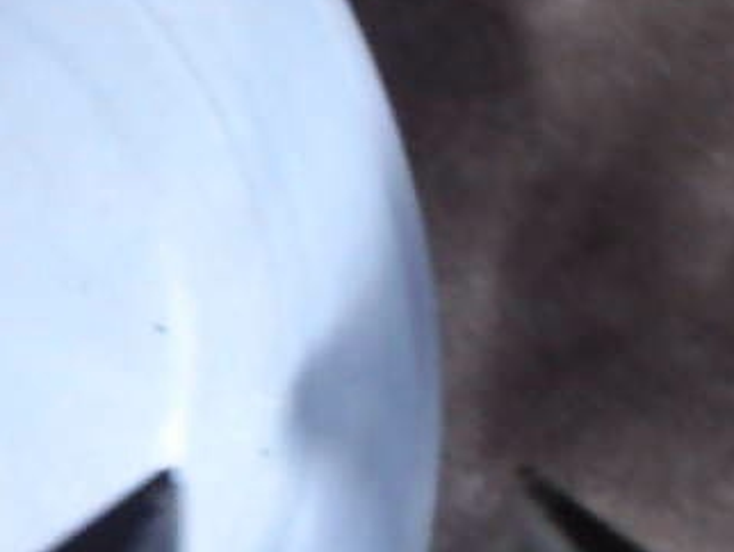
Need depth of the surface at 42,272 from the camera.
Approximately 0.156 m.

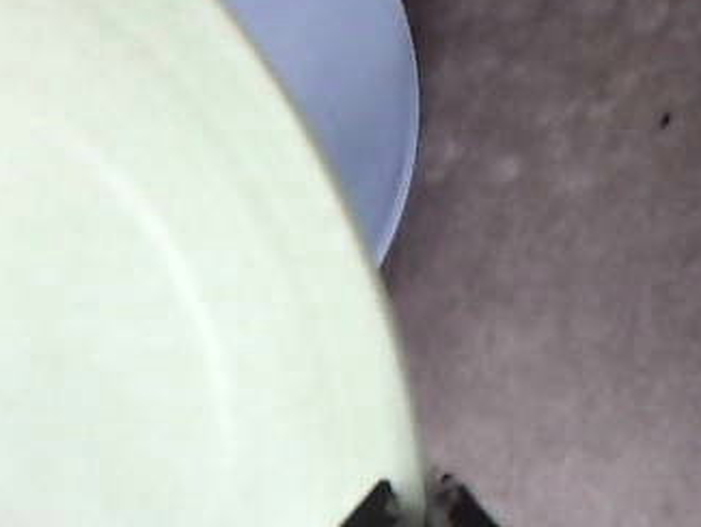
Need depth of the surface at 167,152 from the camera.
Approximately 0.147 m.

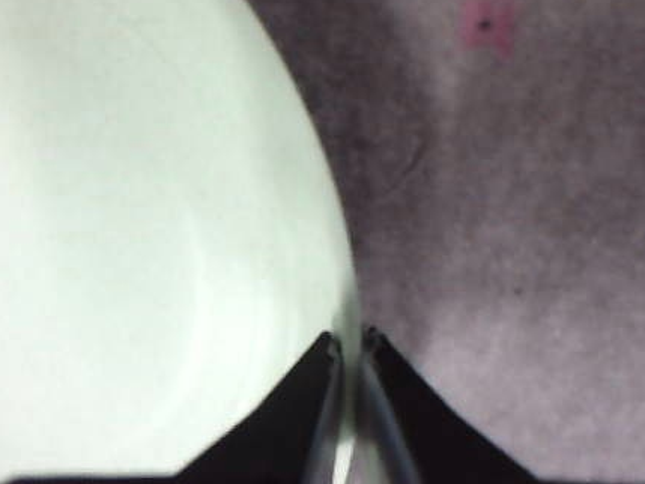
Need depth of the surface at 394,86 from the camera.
Approximately 0.135 m.

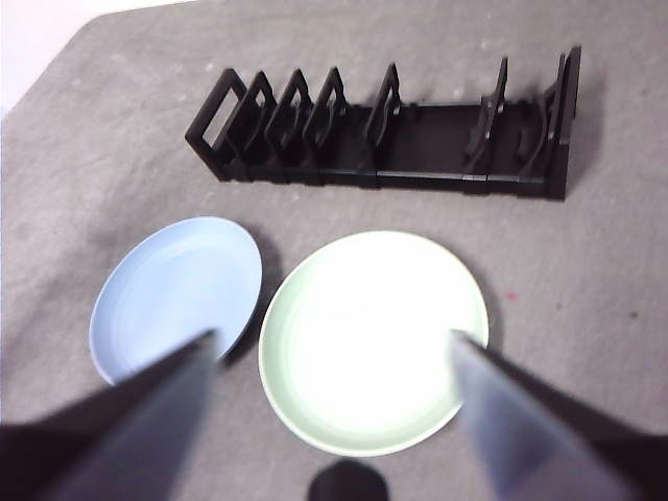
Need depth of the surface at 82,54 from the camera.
Approximately 0.916 m.

